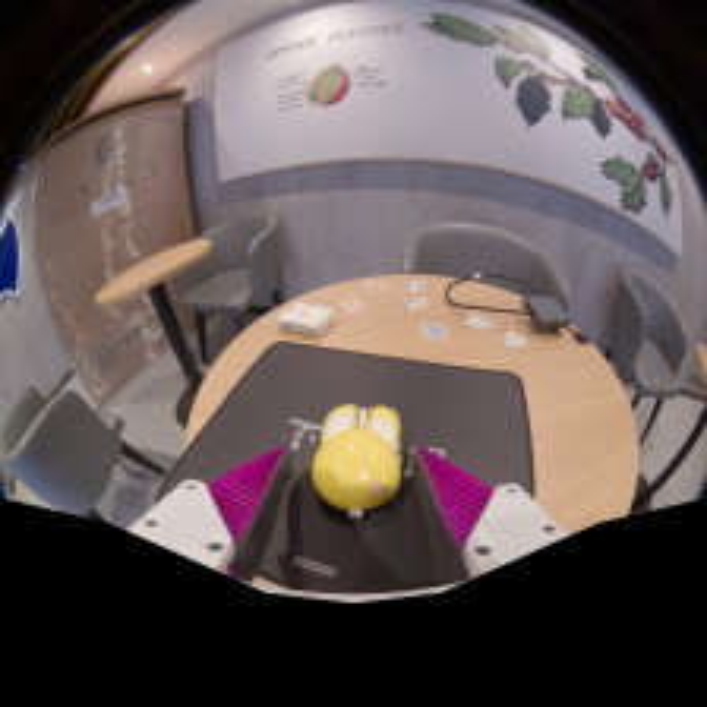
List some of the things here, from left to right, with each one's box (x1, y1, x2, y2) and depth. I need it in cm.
round wooden table: [95, 240, 211, 426], 66.1 cm
black mat: [158, 344, 533, 590], 23.0 cm
gray chair: [180, 215, 281, 363], 158.3 cm
round wooden table: [186, 275, 641, 533], 21.0 cm
white card box: [278, 303, 335, 338], 35.2 cm
yellow toy: [312, 404, 401, 514], 16.0 cm
small sticker: [338, 297, 363, 312], 41.9 cm
gray chair: [404, 221, 568, 309], 99.4 cm
small sticker: [404, 297, 429, 312], 40.9 cm
small sticker: [420, 322, 448, 341], 35.3 cm
small sticker: [464, 316, 496, 331], 36.1 cm
small sticker: [505, 331, 527, 347], 32.8 cm

